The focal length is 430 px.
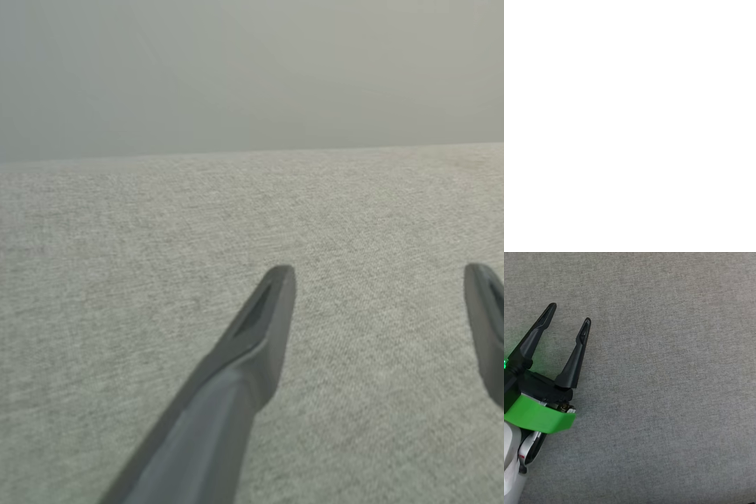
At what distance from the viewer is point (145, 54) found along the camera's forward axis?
44.0 cm

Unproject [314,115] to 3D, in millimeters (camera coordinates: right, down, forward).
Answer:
(77, -172, 531)

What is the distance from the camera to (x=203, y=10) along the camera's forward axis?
16.87 inches

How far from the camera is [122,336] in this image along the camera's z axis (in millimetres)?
134

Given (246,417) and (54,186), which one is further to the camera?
(54,186)

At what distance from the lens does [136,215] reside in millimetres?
191

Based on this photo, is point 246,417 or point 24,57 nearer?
point 246,417

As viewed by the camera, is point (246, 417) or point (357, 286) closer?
point (246, 417)

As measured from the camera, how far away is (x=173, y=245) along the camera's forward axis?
0.17 meters

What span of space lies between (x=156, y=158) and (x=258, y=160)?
0.190 ft

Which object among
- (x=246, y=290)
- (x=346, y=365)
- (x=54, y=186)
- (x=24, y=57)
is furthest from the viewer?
(x=24, y=57)

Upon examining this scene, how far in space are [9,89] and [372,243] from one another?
387mm

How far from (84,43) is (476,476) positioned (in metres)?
0.45

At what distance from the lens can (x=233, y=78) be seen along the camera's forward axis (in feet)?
1.56

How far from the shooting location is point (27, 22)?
0.40 meters

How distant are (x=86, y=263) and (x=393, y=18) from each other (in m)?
0.48

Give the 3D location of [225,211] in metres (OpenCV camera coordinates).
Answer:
(-0.011, -0.018, 0.198)

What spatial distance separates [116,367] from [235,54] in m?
0.41

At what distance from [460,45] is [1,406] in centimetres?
62.0

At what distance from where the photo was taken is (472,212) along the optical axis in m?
0.21

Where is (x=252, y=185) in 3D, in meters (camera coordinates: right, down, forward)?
(0.001, -0.035, 0.229)

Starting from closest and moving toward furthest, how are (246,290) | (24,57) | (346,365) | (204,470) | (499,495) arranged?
(204,470), (499,495), (346,365), (246,290), (24,57)

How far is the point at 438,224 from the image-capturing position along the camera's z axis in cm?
20.1
